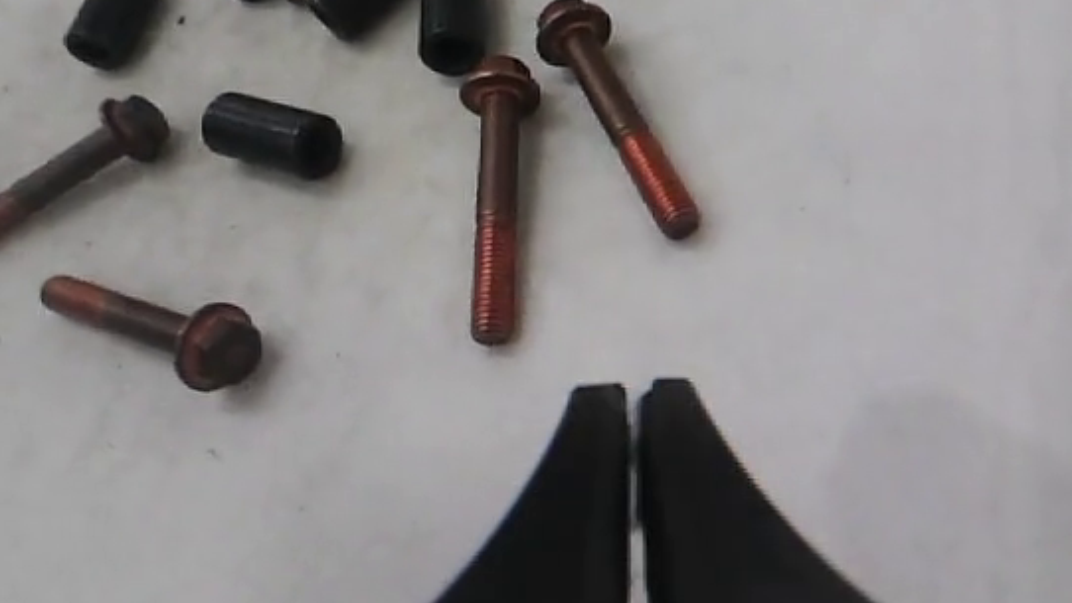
Side to side, the width of the sleeves seen at [271, 133] is about 17 mm.
In the real world, the longest dimension of the sleeves seen at [271, 133] is about 38 mm.
